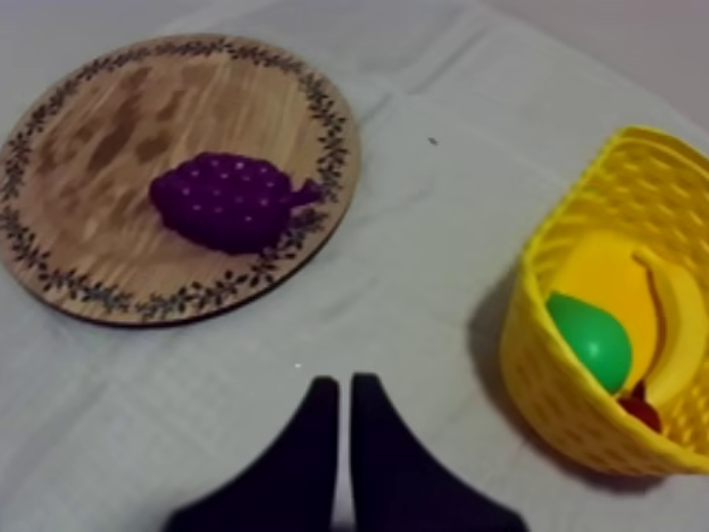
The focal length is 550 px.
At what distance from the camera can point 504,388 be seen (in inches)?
13.18

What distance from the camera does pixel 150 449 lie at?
0.953ft

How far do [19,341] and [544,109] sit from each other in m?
0.473

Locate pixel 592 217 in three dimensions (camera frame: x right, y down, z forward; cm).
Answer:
(17.6, -3.6, 38.0)

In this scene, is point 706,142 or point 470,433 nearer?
point 470,433

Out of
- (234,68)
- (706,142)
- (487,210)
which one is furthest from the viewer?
(706,142)

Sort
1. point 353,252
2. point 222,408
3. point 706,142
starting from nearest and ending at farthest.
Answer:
point 222,408, point 353,252, point 706,142

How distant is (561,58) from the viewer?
20.71 inches

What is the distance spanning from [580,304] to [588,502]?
0.415 ft

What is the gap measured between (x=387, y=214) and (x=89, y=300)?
213 mm

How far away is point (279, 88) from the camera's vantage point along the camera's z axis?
44.2 centimetres

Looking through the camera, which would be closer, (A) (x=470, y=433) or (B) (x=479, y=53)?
(A) (x=470, y=433)

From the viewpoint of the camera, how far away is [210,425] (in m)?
0.303

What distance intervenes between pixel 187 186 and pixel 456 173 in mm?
206

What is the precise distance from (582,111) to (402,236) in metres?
0.248

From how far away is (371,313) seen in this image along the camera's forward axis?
0.352m

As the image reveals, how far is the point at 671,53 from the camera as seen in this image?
0.480 metres

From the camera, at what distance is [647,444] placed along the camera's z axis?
0.725 feet

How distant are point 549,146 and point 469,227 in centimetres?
12.9

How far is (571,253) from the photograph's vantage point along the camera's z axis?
378 mm

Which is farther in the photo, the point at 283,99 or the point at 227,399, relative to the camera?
the point at 283,99

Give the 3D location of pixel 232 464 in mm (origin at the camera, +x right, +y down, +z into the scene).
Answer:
(-69, 113, 293)

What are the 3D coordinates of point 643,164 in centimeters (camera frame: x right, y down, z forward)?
(20.4, -7.2, 34.7)
